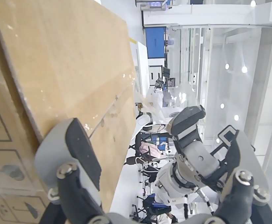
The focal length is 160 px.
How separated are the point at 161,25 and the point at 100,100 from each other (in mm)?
8189

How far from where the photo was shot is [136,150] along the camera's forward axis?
3069 millimetres

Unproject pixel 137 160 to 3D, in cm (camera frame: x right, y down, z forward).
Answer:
(3.9, 99.0, 317.9)

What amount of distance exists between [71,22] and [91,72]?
0.040 meters

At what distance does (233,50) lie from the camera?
705.4cm

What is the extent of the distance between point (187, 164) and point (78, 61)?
0.672 ft

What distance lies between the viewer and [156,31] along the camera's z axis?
772.6 centimetres

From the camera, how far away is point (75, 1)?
141 millimetres

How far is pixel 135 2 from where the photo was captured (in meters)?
5.908

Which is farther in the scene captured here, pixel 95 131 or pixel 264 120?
pixel 264 120

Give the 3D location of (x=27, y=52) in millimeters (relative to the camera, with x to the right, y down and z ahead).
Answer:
(-57, -31, 90)

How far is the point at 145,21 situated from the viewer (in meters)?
7.201

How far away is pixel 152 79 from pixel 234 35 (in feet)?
21.021

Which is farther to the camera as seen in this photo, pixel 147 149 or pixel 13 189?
pixel 147 149

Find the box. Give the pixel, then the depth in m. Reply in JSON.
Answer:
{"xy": [51, 58], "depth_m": 0.108}

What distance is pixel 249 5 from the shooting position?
6.035 meters

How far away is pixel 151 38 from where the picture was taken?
306.89 inches

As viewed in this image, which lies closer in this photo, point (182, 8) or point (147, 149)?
point (147, 149)
